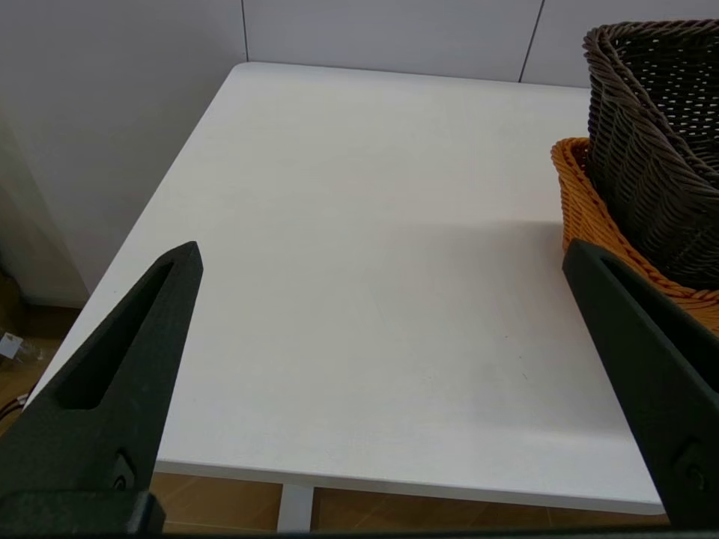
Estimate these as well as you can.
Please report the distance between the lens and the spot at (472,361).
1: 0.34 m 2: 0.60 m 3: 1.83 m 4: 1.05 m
1

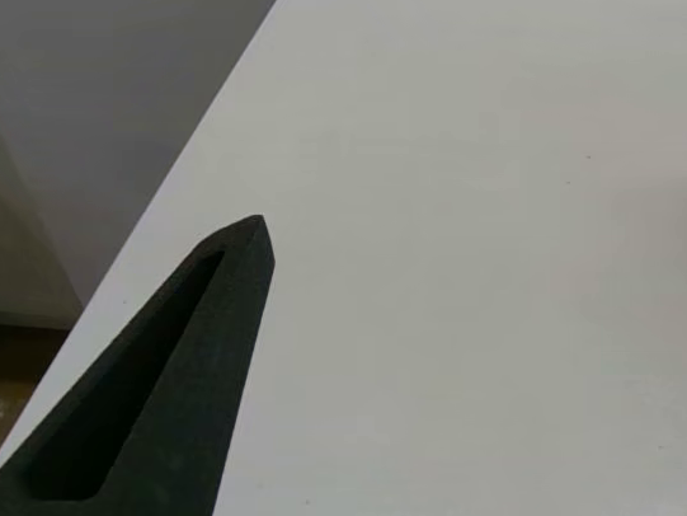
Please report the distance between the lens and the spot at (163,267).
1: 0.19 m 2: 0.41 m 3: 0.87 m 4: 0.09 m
2

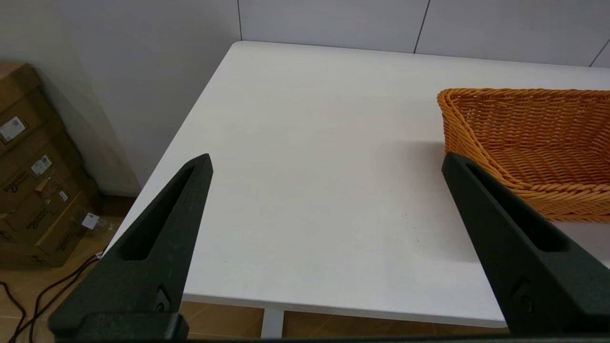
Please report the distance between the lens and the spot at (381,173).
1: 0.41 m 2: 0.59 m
1

